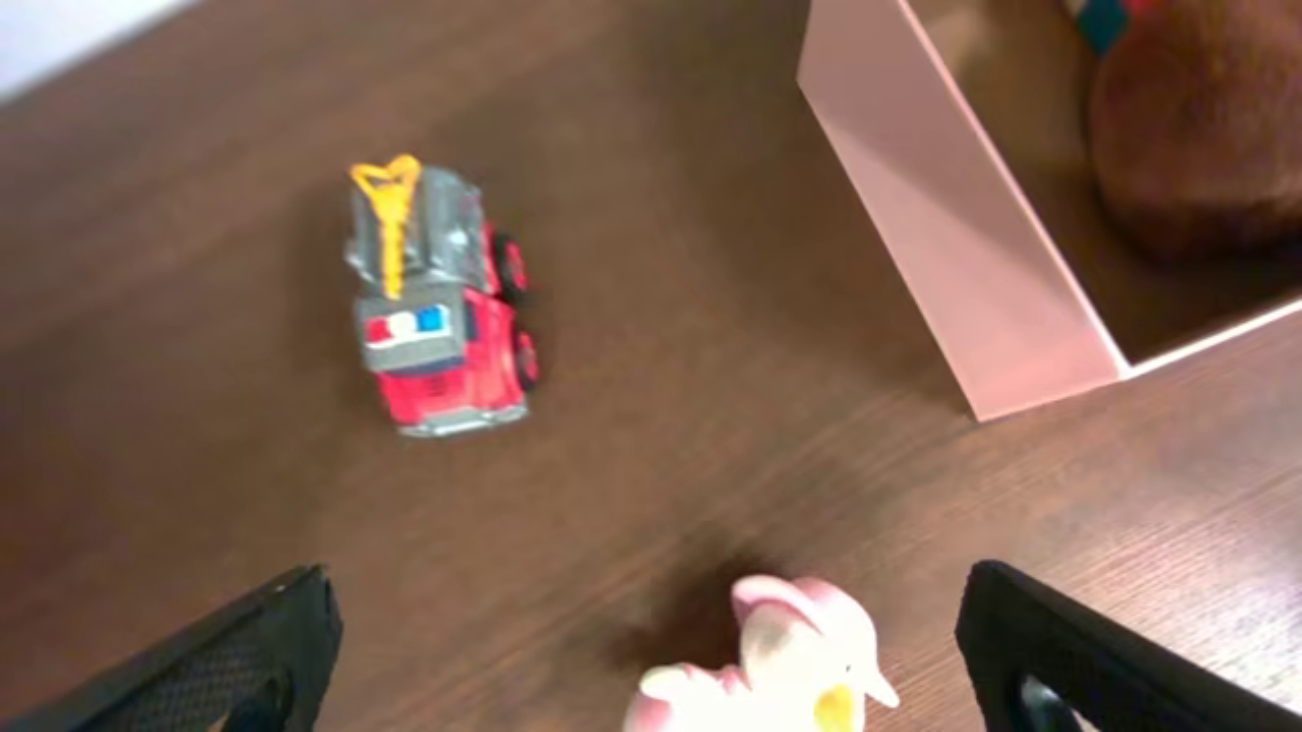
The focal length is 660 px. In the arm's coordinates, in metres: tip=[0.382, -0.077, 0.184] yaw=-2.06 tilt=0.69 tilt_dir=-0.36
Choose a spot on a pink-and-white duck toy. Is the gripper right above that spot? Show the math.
Pink-and-white duck toy: at (806, 674)
Going straight down, the gripper lands at: (699, 548)
Error right in the picture ≈ 0.039 m
Error up in the picture ≈ -0.040 m
Picture right, in the arm's axes = (cos(yaw), sin(yaw)) = (cos(-2.06), sin(-2.06)) = (-0.470, -0.883)
Picture up, in the arm's axes = (-sin(yaw), cos(yaw)) = (0.883, -0.470)
Move = error right · picture right + error up · picture up = 0.039 · (-0.470, -0.883) + (-0.040) · (0.883, -0.470) = (-0.054, -0.016) m
New position = tip + move = (0.382, -0.077) + (-0.054, -0.016) = (0.328, -0.093) m
Length of the move = √((-0.054)² + (-0.016)²) = 0.056 m
Lined up (within 0.02 m)? 0.056 ≥ 0.02, so no
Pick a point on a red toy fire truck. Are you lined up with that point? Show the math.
Red toy fire truck: at (450, 354)
Going straight down, the gripper lands at: (699, 548)
Error right in the picture ≈ -0.089 m
Error up in the picture ≈ 0.071 m
Picture right, in the arm's axes = (cos(yaw), sin(yaw)) = (cos(-2.06), sin(-2.06)) = (-0.470, -0.883)
Picture up, in the arm's axes = (-sin(yaw), cos(yaw)) = (0.883, -0.470)
Move = error right · picture right + error up · picture up = -0.089 · (-0.470, -0.883) + 0.071 · (0.883, -0.470) = (0.105, 0.045) m
New position = tip + move = (0.382, -0.077) + (0.105, 0.045) = (0.487, -0.032) m
Length of the move = √(0.105² + 0.045²) = 0.114 m
Lined up (within 0.02 m)? 0.114 ≥ 0.02, so no
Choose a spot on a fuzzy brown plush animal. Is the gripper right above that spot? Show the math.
Fuzzy brown plush animal: at (1195, 100)
Going straight down, the gripper lands at: (699, 548)
Error right in the picture ≈ 0.189 m
Error up in the picture ≈ 0.165 m
Picture right, in the arm's axes = (cos(yaw), sin(yaw)) = (cos(-2.06), sin(-2.06)) = (-0.470, -0.883)
Picture up, in the arm's axes = (-sin(yaw), cos(yaw)) = (0.883, -0.470)
Move = error right · picture right + error up · picture up = 0.189 · (-0.470, -0.883) + 0.165 · (0.883, -0.470) = (0.057, -0.244) m
New position = tip + move = (0.382, -0.077) + (0.057, -0.244) = (0.439, -0.321) m
Length of the move = √(0.057² + (-0.244)²) = 0.251 m
Lined up (within 0.02 m)? 0.251 ≥ 0.02, so no
